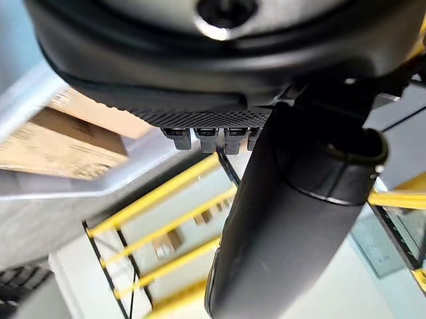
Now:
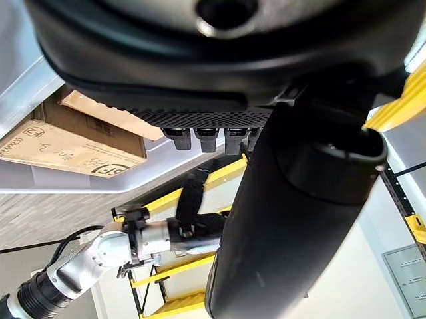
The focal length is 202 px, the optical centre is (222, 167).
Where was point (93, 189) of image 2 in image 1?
[75, 191]
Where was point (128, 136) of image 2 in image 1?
[107, 136]
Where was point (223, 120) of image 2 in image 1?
on the gripper
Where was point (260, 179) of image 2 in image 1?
on the gripper
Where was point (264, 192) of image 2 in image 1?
on the gripper
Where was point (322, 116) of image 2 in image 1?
on the gripper
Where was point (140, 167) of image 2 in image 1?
[122, 167]
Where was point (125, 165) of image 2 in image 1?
[107, 164]
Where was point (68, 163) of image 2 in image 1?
[52, 166]
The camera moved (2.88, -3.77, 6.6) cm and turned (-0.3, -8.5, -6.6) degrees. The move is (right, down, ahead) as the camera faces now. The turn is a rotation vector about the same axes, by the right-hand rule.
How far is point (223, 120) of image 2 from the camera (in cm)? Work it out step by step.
Match in image 1: it moves with the camera, so can't triangulate
Depth ≈ 8.1 cm
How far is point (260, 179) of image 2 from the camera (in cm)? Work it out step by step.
Match in image 1: it moves with the camera, so can't triangulate
Depth ≈ 5.8 cm
